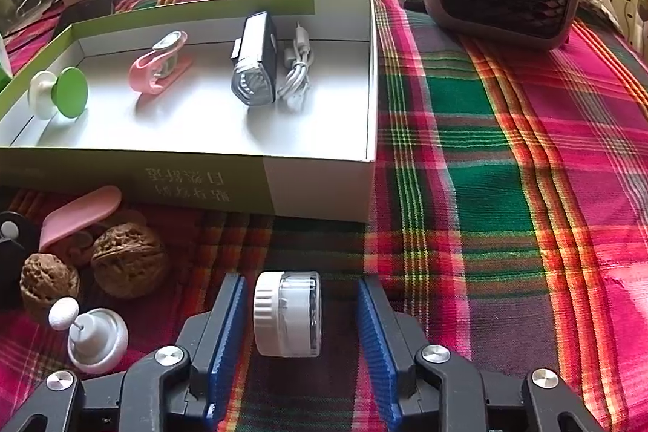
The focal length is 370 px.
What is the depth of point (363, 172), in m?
0.123
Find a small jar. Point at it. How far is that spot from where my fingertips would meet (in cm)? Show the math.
Where the fingertips would meet: at (300, 292), depth ~ 12.9 cm
Small jar: at (285, 296), depth ~ 10.3 cm
Ahead = object depth - fingertip depth = 10.3 - 12.9 = -2.6 cm
Right of the fingertips ~ -0.5 cm
Down from the fingertips ~ -0.6 cm
Straight-line distance = sqrt(ahead**2 + right**2 + down**2) = sqrt((-2.6)**2 + (-0.5)**2 + (-0.6)**2) = 2.7 cm
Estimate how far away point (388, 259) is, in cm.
13.5
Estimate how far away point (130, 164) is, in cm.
13.8
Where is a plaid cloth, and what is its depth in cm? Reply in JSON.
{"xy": [553, 217], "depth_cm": 13.7}
